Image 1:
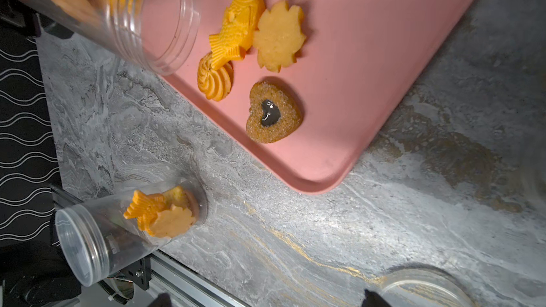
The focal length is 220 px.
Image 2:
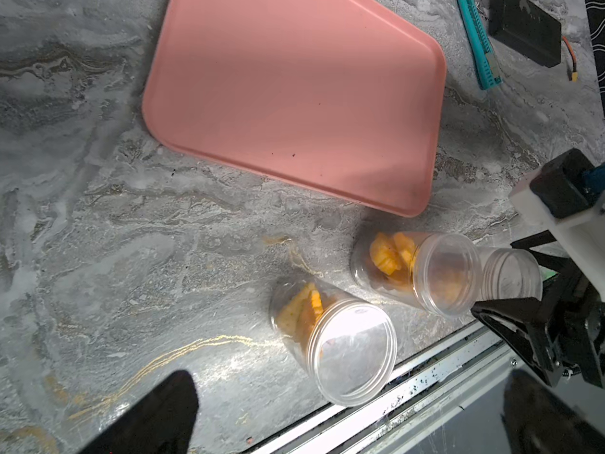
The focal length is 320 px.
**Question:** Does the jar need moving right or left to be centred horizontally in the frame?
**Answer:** left

